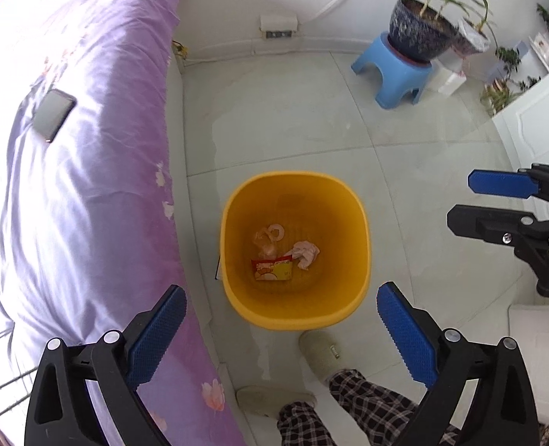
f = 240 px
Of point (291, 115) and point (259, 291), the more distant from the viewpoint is point (291, 115).
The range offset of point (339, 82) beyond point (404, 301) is 74 cm.
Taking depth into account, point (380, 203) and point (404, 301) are 72 cm apart.
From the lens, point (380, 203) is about 74 cm away.
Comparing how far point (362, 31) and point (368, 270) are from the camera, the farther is point (362, 31).
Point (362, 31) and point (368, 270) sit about 104 cm from each other.
